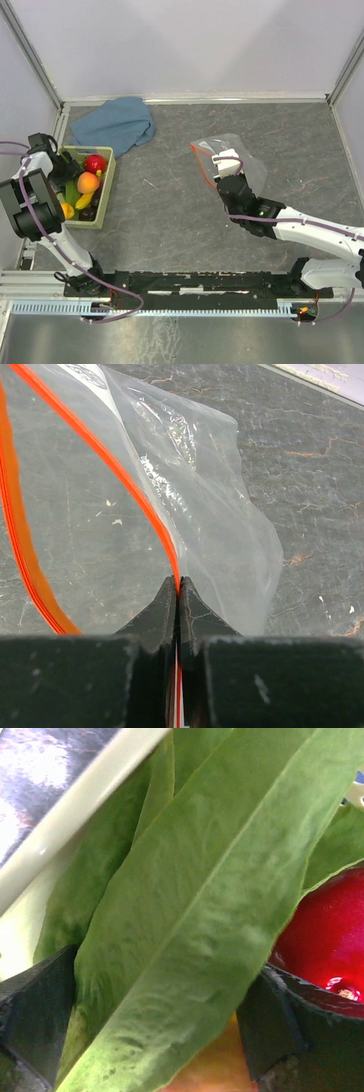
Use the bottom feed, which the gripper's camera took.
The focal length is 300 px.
Operator: Left or right of the gripper: the green leaf at pixel (212, 902)? Answer in a sentence.
Robot: The lateral correction needed for the green leaf at pixel (212, 902) is to the right.
Operator: can u tell if the red fruit at pixel (349, 940) is left or right of gripper
Answer in a sentence.
Robot: To line up with the red fruit at pixel (349, 940), the gripper must shift right.
Operator: depth from camera for the red fruit at pixel (349, 940)
Give it in inches. Answer in a sentence.
Robot: The camera is separated from the red fruit at pixel (349, 940) by 5 inches.
